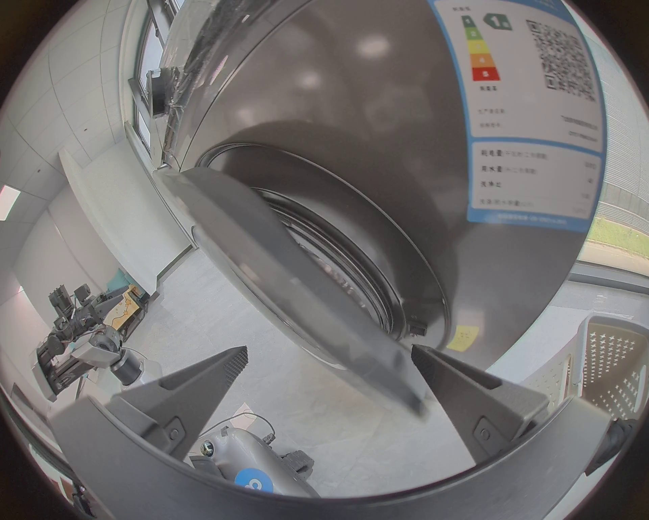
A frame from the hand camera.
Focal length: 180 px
Depth of the point at (475, 212) from the viewer? Round it.
Around 6 cm.

Depth of the point at (432, 184) from the viewer? Round it.
Around 7 cm.

Depth of the point at (326, 222) from the viewer? Round it.
Around 13 cm.

Depth of the point at (214, 288) from the viewer? Round it.
Around 145 cm.

